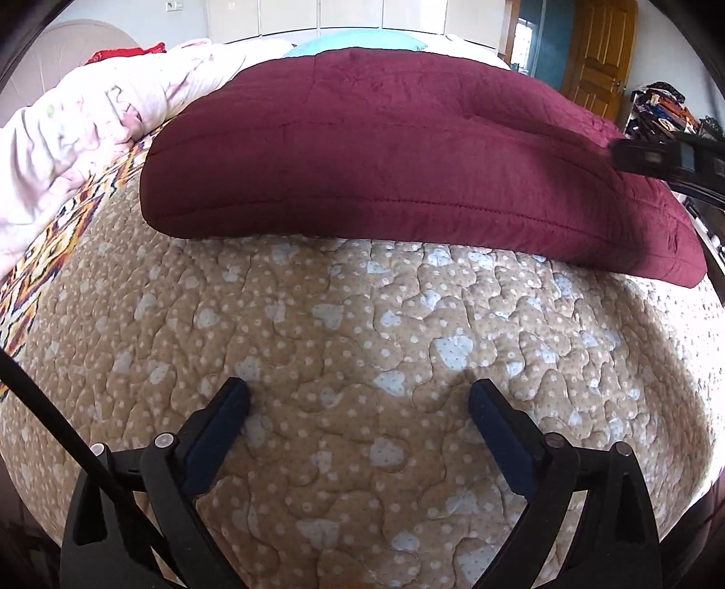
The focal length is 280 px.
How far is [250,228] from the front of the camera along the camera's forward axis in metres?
0.143

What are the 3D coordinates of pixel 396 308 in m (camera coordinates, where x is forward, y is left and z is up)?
(0.135, -0.017, -0.003)

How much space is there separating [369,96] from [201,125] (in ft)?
0.451

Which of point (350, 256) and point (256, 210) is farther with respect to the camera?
point (350, 256)

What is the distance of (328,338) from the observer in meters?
0.124

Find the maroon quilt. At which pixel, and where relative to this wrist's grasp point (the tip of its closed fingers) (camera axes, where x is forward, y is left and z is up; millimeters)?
[408,150], offset (-12, -23, 108)

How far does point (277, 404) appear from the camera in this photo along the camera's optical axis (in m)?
0.104

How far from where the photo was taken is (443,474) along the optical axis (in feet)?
0.289

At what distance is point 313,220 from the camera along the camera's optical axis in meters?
0.139

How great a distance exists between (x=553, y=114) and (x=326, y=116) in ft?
0.802

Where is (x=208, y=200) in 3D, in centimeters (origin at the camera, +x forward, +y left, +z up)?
(12.4, 8.0, 5.4)

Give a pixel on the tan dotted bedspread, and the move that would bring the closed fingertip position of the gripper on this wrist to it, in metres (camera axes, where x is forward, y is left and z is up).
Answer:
(362, 344), offset (-0.008, -0.001, 0.017)

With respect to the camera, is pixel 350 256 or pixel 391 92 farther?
pixel 391 92

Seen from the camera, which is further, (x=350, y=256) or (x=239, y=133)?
(x=350, y=256)

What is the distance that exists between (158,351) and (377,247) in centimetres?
13.5

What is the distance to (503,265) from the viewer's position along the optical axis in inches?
6.20

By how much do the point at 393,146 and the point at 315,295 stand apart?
0.275 feet

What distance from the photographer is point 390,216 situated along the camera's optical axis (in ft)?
0.442

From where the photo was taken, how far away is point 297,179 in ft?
0.397
